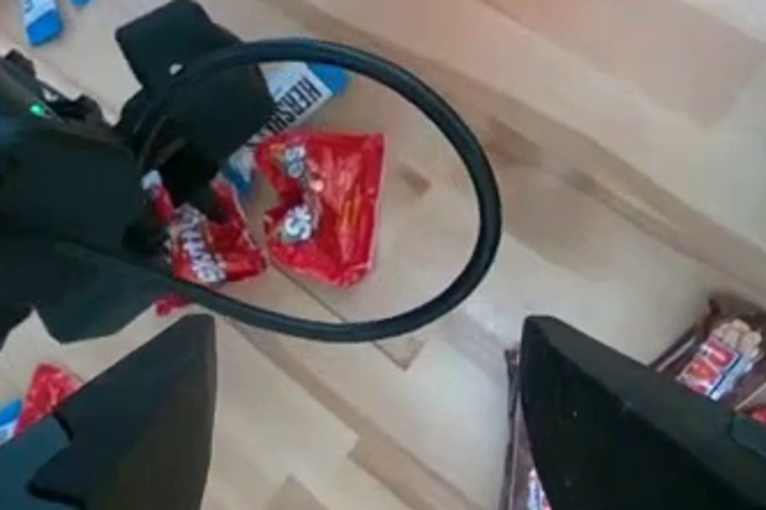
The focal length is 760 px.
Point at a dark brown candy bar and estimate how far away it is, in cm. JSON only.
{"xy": [737, 349], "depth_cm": 30.6}
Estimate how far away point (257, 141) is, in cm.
40.8
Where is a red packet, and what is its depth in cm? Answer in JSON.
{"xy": [321, 167], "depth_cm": 39.0}
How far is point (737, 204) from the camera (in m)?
0.327
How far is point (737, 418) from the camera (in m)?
0.076
